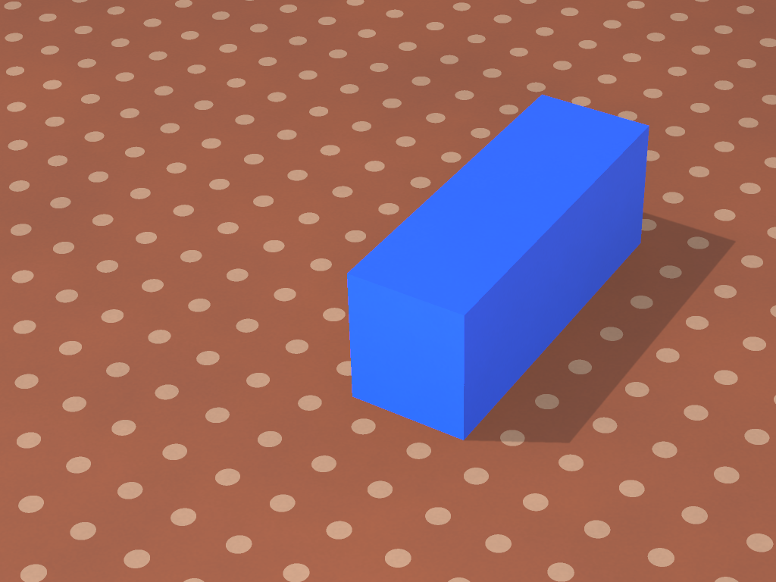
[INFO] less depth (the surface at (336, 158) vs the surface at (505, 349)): surface at (505, 349)
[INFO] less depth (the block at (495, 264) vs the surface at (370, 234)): block at (495, 264)
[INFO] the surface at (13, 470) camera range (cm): 41.6
